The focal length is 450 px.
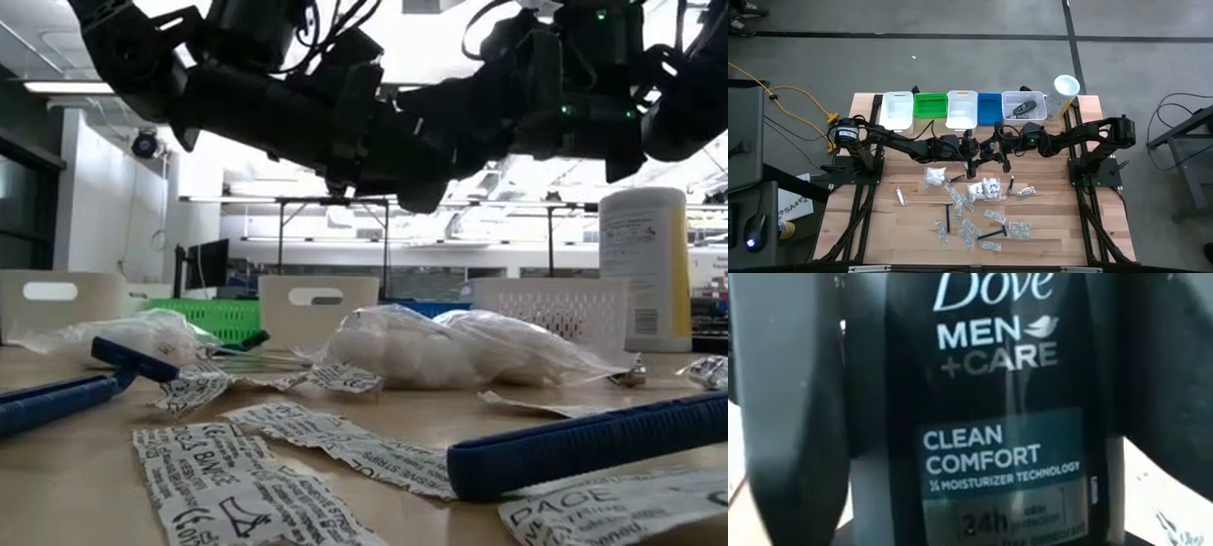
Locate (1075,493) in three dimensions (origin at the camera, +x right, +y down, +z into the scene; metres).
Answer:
(0.015, 0.012, 0.066)

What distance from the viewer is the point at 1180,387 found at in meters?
0.055

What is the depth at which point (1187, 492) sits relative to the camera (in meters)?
0.326

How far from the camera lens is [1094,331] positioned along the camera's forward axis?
65 millimetres

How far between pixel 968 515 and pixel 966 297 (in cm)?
2.9

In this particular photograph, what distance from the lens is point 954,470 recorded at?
0.062m

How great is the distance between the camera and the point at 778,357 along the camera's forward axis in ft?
0.146

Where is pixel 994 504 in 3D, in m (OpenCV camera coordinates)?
(0.003, 0.013, 0.062)

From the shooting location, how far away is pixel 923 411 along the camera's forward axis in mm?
61

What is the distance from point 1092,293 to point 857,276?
1.26 inches

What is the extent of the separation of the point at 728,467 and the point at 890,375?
31.0cm

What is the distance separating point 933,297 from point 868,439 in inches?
0.86

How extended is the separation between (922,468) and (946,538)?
11mm

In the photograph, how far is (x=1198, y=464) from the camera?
52mm

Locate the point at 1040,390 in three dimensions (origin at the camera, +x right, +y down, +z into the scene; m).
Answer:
(0.009, -0.002, 0.062)

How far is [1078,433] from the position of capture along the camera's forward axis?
0.065m

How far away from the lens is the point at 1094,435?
6.7 centimetres
